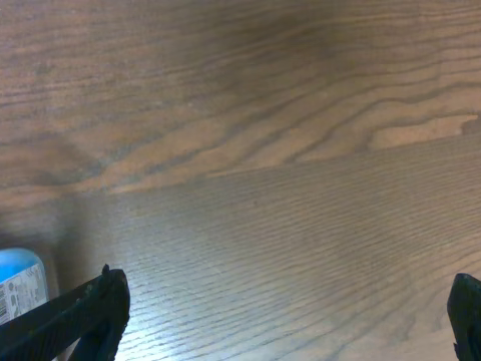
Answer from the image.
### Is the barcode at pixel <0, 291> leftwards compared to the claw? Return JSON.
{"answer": true}

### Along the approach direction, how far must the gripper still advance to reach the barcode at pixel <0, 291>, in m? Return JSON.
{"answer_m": 0.076}

